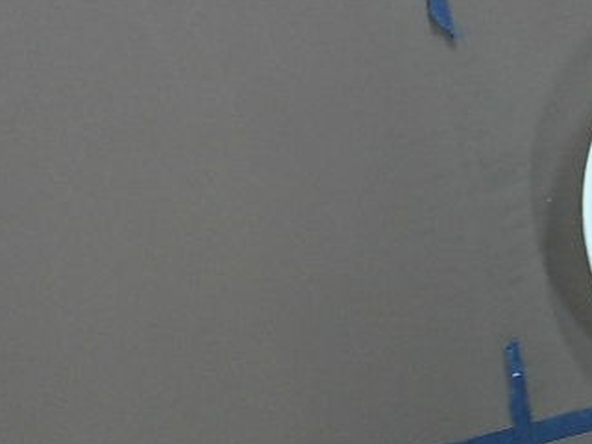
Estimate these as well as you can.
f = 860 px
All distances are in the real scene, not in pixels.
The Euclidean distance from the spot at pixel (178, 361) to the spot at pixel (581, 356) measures 6.9 inches.
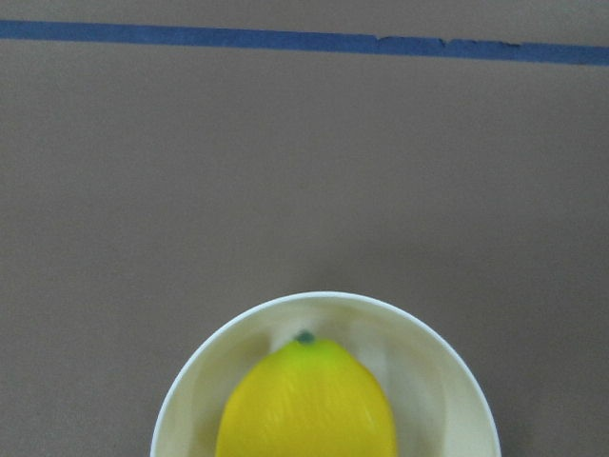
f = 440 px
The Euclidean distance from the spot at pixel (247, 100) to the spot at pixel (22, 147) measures 4.5 inches.
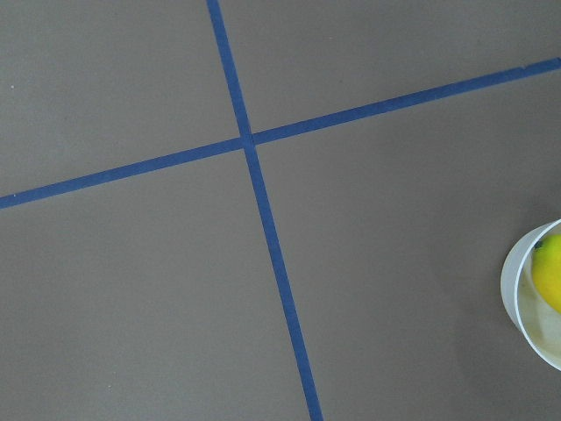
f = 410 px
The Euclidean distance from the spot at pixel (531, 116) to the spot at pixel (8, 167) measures 17.7 inches.
